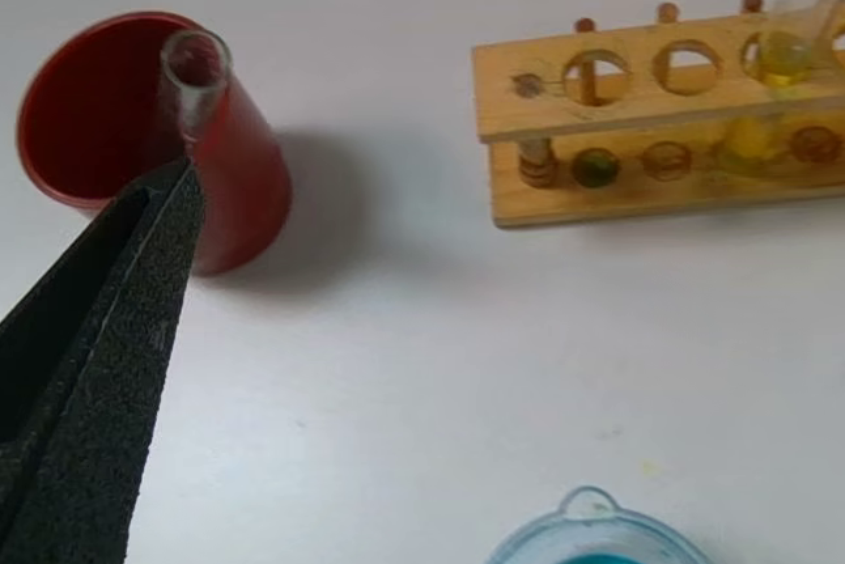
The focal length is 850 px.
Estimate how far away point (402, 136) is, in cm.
39.3
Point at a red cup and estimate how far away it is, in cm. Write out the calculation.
Location: (94, 127)
Endpoints: (41, 67), (291, 198)
Span in the image = sqrt((291 - 41)^2 + (198 - 67)^2) = 282 px
True span ≈ 11.0 cm
Distance from the camera = focal length * true span / span in the image = 850 * 11.0 / 282 = 33.2 cm
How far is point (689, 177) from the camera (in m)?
0.351
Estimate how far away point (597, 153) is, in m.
0.359
